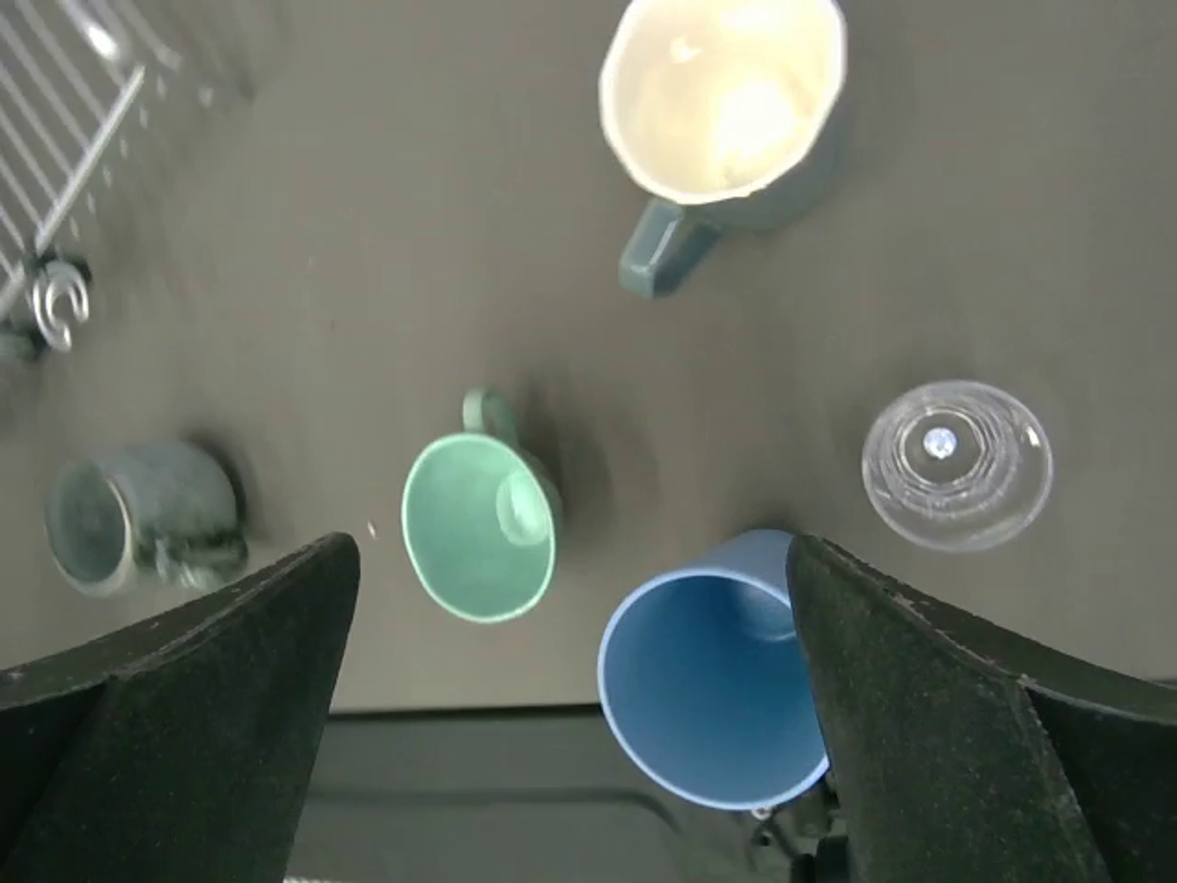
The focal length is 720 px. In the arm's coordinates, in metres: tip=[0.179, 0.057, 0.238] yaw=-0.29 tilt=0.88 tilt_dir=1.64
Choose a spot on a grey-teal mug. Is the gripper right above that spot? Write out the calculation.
Grey-teal mug: pixel (144, 514)
Going straight down, the gripper lands at: (755, 458)
Offset right in the picture ≈ -0.343 m
Offset up in the picture ≈ -0.042 m
Picture right, in the arm's axes = (cos(yaw), sin(yaw)) = (cos(-0.29), sin(-0.29)) = (0.958, -0.286)
Picture up, in the arm's axes = (-sin(yaw), cos(yaw)) = (0.286, 0.958)
Move = offset right × picture right + offset up × picture up = -0.343 × (0.958, -0.286) + (-0.042) × (0.286, 0.958) = (-0.341, 0.058) m
Target = tip + move = (0.179, 0.057) + (-0.341, 0.058) = (-0.162, 0.115) m
Distance to move = √((-0.341)² + 0.058²) = 0.346 m
Lined up (within 0.02 m)? 0.346 ≥ 0.02, so no
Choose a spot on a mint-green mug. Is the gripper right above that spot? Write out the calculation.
Mint-green mug: pixel (480, 506)
Going straight down, the gripper lands at: (755, 458)
Offset right in the picture ≈ -0.150 m
Offset up in the picture ≈ -0.032 m
Picture right, in the arm's axes = (cos(yaw), sin(yaw)) = (cos(-0.29), sin(-0.29)) = (0.958, -0.286)
Picture up, in the arm's axes = (-sin(yaw), cos(yaw)) = (0.286, 0.958)
Move = offset right × picture right + offset up × picture up = -0.150 × (0.958, -0.286) + (-0.032) × (0.286, 0.958) = (-0.153, 0.012) m
Target = tip + move = (0.179, 0.057) + (-0.153, 0.012) = (0.026, 0.069) m
Distance to move = √((-0.153)² + 0.012²) = 0.153 m
Lined up (within 0.02 m)? 0.153 ≥ 0.02, so no
